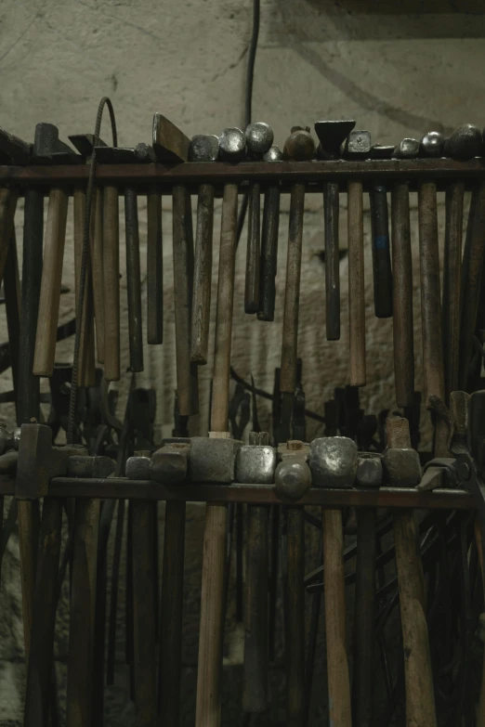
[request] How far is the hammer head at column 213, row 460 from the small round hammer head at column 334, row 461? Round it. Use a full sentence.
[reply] The distance of the hammer head at column 213, row 460 from the small round hammer head at column 334, row 461 is about 0.2 m.
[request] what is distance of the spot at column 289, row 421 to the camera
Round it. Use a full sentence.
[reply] The spot at column 289, row 421 appears at a camera distance of 1.8 m.
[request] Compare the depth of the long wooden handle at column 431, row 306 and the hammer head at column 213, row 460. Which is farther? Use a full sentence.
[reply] In this photo, of the long wooden handle at column 431, row 306 and the hammer head at column 213, row 460, the more distant one is the long wooden handle.
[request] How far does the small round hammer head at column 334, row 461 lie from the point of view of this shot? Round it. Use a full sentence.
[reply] Relative to the camera, the small round hammer head at column 334, row 461 sits at a depth of 1.3 m.
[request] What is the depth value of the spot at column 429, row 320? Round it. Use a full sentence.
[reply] The image puts the spot at column 429, row 320 at a depth of 1.6 m.
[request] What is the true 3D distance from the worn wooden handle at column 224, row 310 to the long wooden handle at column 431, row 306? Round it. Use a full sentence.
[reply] In the real scene, the worn wooden handle at column 224, row 310 and the long wooden handle at column 431, row 306 are separated by 0.4 m, point to point.
